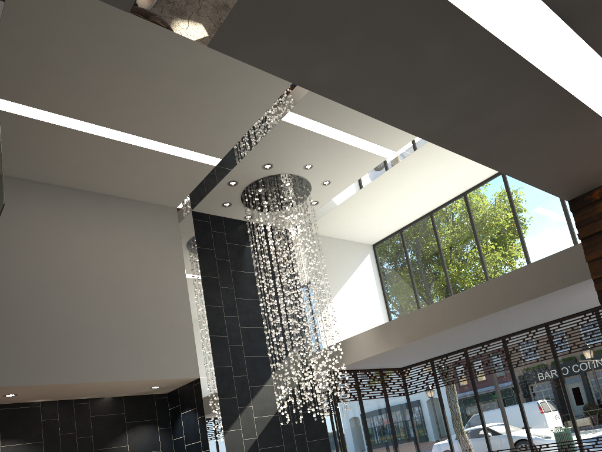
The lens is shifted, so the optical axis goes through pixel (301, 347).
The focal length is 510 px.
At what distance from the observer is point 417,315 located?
8670mm

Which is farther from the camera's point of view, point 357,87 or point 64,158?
point 64,158

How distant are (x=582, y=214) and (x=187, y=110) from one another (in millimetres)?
5121

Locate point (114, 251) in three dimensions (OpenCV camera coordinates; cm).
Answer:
(-300, -156, 816)

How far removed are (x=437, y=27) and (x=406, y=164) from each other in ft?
24.5

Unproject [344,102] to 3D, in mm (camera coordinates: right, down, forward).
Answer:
(204, -1141, 2362)

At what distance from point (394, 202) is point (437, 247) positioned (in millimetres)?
1486

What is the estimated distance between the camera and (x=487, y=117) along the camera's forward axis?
2678mm

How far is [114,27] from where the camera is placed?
5352 mm

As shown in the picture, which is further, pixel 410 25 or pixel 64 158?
pixel 64 158

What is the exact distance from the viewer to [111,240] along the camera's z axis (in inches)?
322

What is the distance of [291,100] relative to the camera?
6919 mm

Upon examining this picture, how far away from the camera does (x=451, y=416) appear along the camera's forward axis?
10.8 meters

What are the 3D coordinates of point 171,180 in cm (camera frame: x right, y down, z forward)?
(-211, -273, 829)

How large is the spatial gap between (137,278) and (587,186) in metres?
6.59

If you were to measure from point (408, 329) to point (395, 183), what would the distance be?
2945 millimetres

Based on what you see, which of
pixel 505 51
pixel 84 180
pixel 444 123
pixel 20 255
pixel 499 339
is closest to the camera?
pixel 505 51

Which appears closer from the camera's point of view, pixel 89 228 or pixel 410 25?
pixel 410 25

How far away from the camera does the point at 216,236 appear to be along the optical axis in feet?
31.3

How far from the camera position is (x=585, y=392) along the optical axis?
28.8ft

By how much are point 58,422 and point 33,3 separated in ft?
18.8

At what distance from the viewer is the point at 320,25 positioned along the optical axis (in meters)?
1.91

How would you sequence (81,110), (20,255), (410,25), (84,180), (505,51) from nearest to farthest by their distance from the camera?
(410,25), (505,51), (81,110), (20,255), (84,180)
